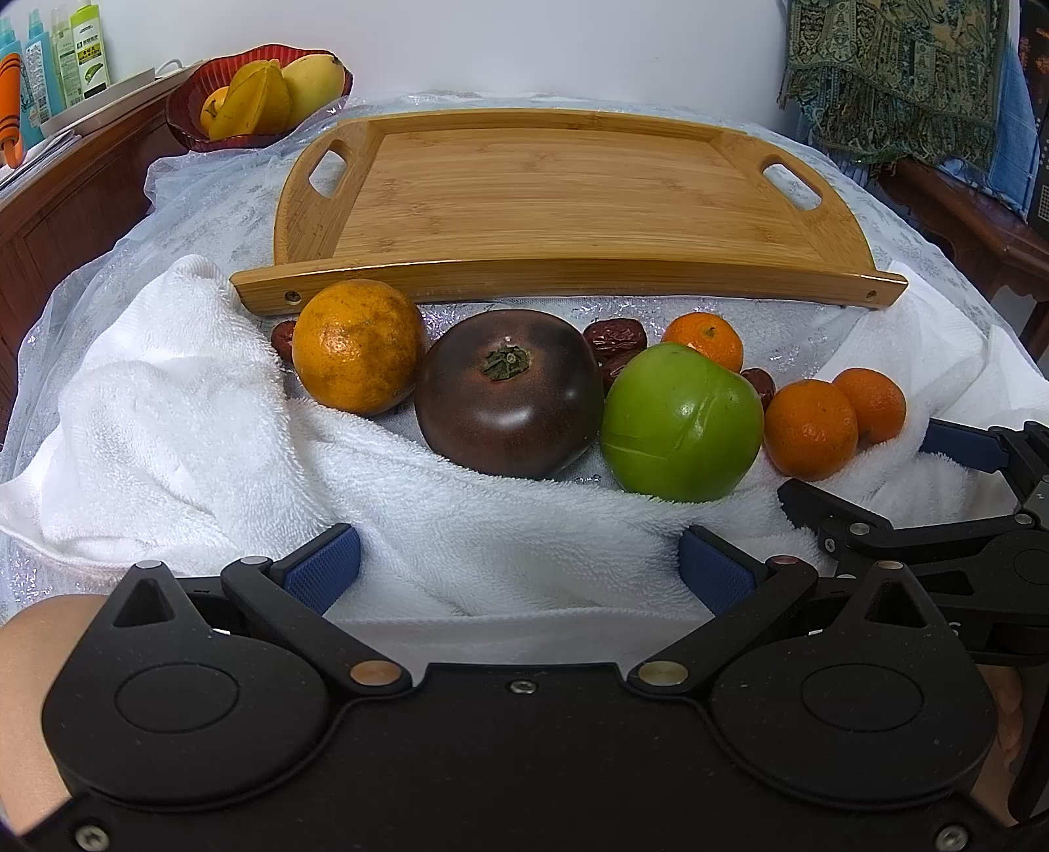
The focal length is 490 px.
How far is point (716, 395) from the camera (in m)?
0.144
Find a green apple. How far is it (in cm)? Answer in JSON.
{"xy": [682, 423], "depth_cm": 14.4}
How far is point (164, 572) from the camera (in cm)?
7.6
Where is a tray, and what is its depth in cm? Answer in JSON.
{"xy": [558, 190], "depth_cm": 29.4}
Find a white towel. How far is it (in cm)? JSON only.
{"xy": [198, 418], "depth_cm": 13.7}
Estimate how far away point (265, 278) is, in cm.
20.0
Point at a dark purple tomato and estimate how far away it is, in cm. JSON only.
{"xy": [507, 394], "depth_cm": 15.3}
